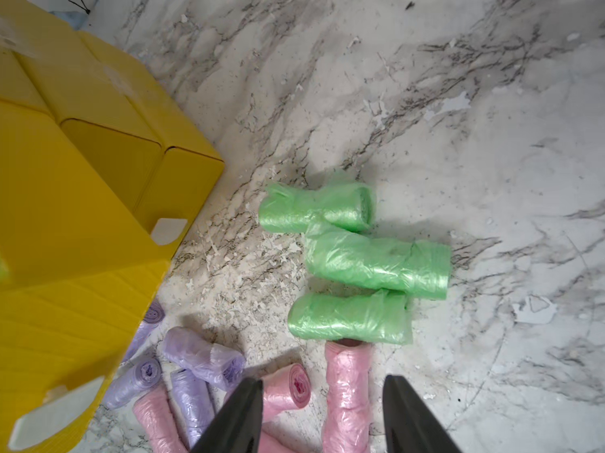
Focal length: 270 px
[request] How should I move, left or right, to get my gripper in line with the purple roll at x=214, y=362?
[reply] Pretty sure it's left.
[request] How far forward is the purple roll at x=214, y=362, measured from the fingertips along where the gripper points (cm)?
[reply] Roughly 14.0 centimeters ahead of the tips.
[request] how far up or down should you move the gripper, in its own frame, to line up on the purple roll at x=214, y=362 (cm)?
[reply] It's 14.9 centimeters down in the gripper's frame.
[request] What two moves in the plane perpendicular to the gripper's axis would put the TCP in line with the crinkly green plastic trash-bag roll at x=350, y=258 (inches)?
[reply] It's 1.0 inches right and 0.8 inches down.
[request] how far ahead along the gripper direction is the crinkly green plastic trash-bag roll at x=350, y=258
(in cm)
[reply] Around 12.6 centimeters forward.
